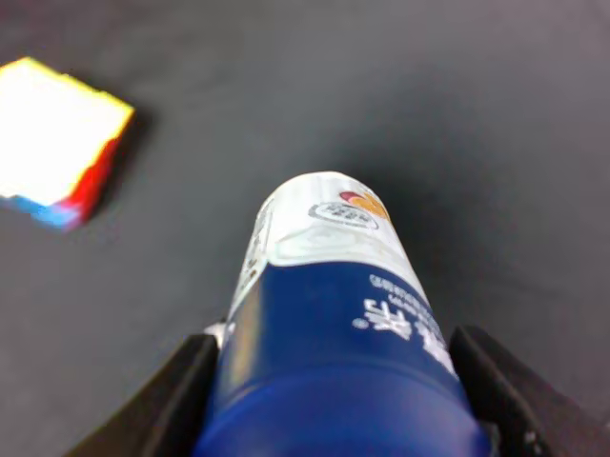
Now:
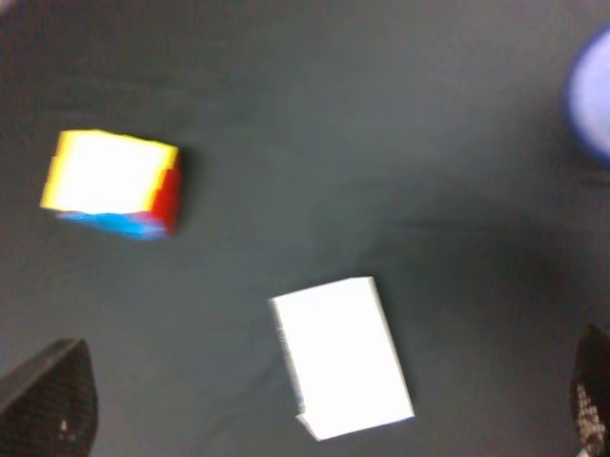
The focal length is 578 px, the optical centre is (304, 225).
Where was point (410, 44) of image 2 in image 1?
[474, 56]
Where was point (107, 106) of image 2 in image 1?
[104, 24]
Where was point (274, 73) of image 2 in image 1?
[319, 45]
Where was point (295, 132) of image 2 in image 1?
[326, 124]
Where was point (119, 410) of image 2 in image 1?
[35, 417]
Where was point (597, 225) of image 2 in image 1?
[597, 305]
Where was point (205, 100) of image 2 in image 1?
[230, 54]
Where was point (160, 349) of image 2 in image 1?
[104, 351]
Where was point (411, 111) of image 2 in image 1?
[455, 135]
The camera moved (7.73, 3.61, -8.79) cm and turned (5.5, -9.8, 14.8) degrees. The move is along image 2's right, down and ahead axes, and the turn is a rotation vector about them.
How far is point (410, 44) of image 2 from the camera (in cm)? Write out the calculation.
Same point in image 1: (474, 56)
Lens distortion: small
Corrected for the turn = (474, 56) rotated by (-5.5, 9.8, -14.8) degrees = (536, 54)
Shift in x = 536 − 410 = 126 px
Pixels from centre = 536 − 304 = 232 px
Depth = (focal length × move right − pixels from centre × move ahead) ÷ shift = (578 × 7.73 − 232 × (-8.79)) ÷ 126 = (4467.94 − (-2039.28)) ÷ 126 = 6507.22 ÷ 126 = 51.6 cm
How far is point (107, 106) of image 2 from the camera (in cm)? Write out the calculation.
Same point in image 1: (104, 24)
Lens distortion: small
Corrected for the turn = (104, 24) rotated by (-5.5, 9.8, -14.8) degrees = (178, 133)
Shift in x = 178 − 107 = 71 px
Pixels from centre = 178 − 304 = -126 px
Depth = (focal length × move right − pixels from centre × move ahead) ÷ shift = (578 × 7.73 − (-126) × (-8.79)) ÷ 71 = (4467.94 − 1107.54) ÷ 71 = 3360.4 ÷ 71 = 47.3 cm
